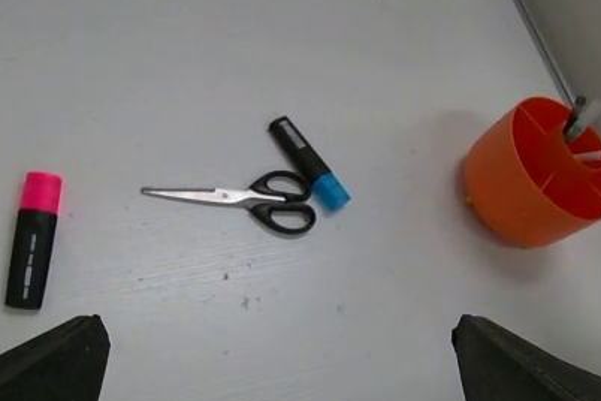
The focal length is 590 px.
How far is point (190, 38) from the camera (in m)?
0.57
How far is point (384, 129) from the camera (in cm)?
63.8
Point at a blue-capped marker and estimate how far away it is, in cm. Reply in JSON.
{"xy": [287, 135], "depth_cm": 55.9}
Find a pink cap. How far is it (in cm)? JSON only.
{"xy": [41, 187], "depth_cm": 43.4}
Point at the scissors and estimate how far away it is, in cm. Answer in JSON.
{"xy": [263, 201], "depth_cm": 52.8}
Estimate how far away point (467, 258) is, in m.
0.62
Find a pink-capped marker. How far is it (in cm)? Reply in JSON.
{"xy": [35, 232], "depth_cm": 42.0}
